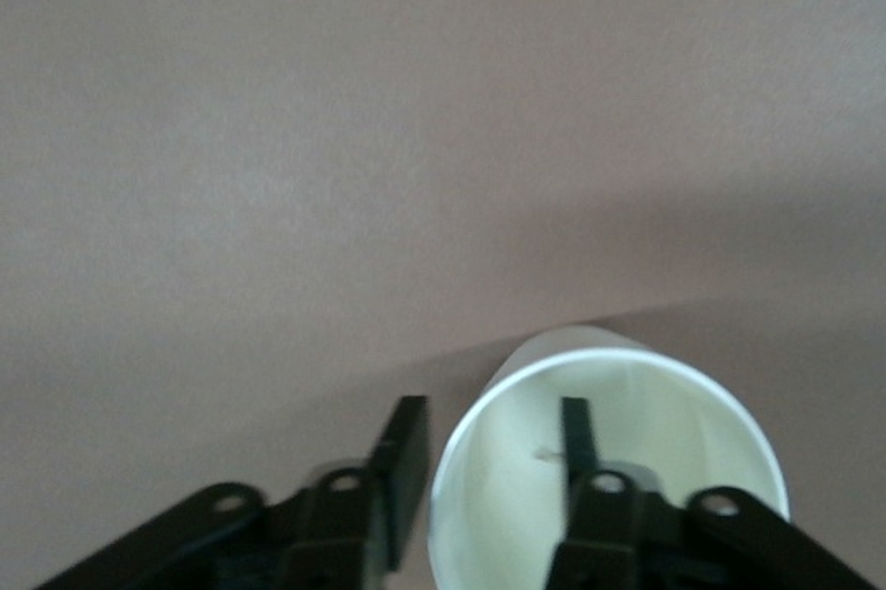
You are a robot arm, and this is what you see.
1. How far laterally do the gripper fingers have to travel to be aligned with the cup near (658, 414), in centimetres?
4.9 centimetres to the right
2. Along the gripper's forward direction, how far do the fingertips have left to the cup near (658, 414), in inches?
about 1.3 inches
